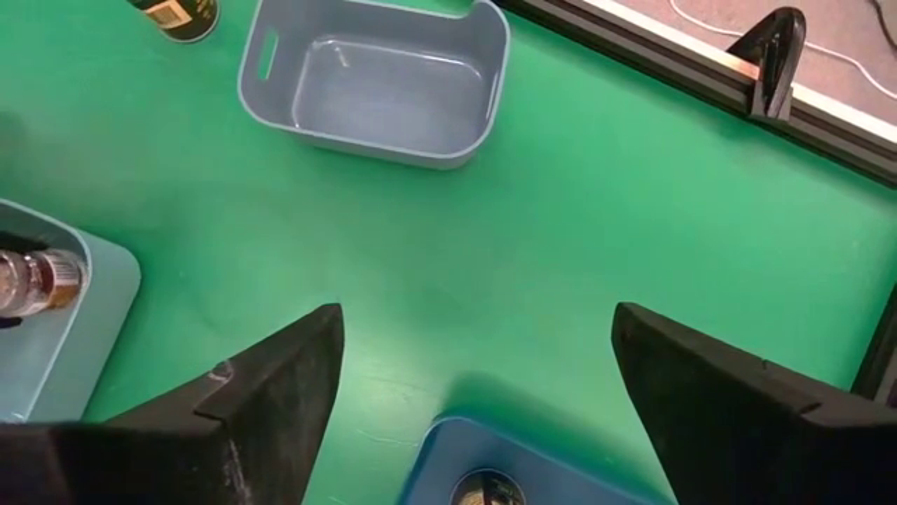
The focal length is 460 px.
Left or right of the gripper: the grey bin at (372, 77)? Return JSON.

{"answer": "left"}

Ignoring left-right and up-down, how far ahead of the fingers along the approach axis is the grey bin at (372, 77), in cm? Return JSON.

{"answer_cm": 25.7}

